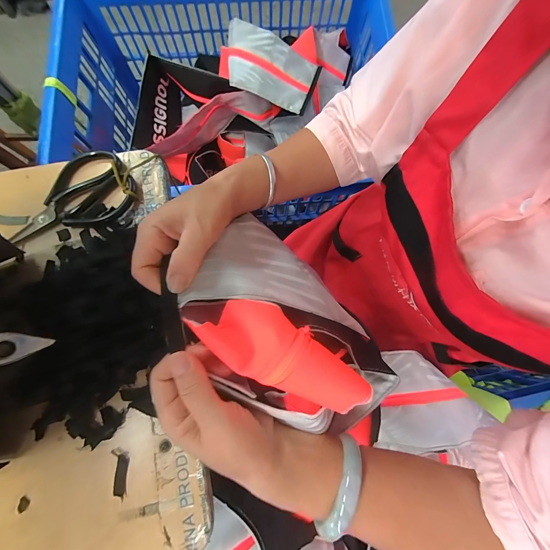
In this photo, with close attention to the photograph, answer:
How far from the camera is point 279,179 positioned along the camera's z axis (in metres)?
0.287

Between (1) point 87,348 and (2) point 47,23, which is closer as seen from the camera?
(1) point 87,348

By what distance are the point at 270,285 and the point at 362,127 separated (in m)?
0.197

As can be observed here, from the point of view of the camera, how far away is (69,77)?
687 millimetres

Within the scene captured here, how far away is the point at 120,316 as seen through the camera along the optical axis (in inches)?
11.15

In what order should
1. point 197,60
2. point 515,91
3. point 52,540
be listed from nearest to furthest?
point 515,91 → point 52,540 → point 197,60

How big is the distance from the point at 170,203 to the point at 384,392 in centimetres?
29.0

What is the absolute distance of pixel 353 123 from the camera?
0.276 meters

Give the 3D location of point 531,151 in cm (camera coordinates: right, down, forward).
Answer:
(18.1, -8.7, 17.8)

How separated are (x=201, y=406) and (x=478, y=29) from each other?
1.055ft

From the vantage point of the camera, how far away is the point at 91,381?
277 mm

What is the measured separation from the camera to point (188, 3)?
2.191 feet

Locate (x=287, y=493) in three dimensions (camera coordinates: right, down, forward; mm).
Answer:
(9, 162, 187)

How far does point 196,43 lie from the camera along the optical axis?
75.8 cm

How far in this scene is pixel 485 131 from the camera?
0.193 metres

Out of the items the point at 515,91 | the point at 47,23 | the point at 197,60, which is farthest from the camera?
the point at 47,23

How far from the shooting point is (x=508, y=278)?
0.652ft

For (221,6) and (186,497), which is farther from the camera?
(221,6)

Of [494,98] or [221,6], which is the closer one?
[494,98]

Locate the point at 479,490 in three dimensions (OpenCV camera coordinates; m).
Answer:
(0.167, 0.176, 0.208)

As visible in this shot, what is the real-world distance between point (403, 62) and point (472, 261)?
189mm

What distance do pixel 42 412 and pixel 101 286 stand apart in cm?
15.4

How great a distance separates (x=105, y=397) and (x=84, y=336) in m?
0.076
